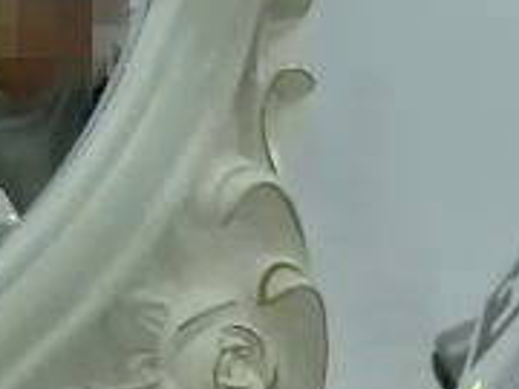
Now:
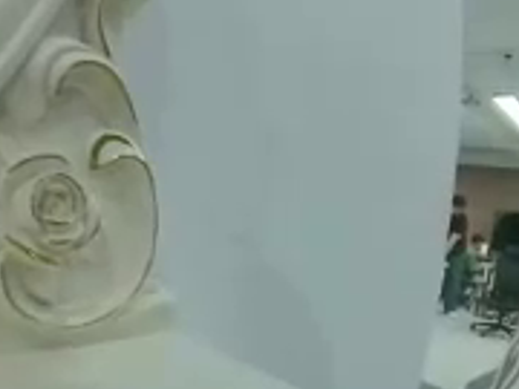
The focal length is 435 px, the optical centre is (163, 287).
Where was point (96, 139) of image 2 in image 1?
[264, 271]
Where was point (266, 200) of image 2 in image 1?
[411, 293]
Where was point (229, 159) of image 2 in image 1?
[377, 257]
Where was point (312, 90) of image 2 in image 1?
[447, 163]
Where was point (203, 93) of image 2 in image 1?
[351, 188]
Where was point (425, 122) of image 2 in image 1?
out of view
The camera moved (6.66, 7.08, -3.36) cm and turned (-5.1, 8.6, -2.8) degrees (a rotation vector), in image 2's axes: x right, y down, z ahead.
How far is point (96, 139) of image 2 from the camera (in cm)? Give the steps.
Same point in image 1: (264, 271)
Lens distortion: small
Corrected for the turn = (264, 271) rotated by (5.1, -8.6, 2.8) degrees = (199, 236)
Parallax in x = 199 - 96 = 103 px
Pixels from centre = 199 - 163 = 36 px
Depth = (focal length * move right - pixels from centre * move ahead) / parallax = (435 * 6.66 - 36 * (-3.36)) / 103 = (2897.1 - (-120.96)) / 103 = 3018.06 / 103 = 29.3 cm
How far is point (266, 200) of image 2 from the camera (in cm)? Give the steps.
Same point in image 1: (411, 293)
Lens distortion: too large to triangulate
Depth ~ 43.9 cm
